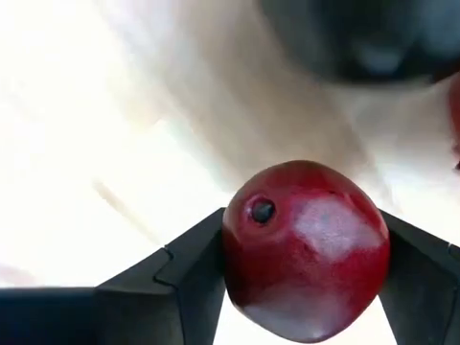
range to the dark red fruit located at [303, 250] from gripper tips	3.7 centimeters
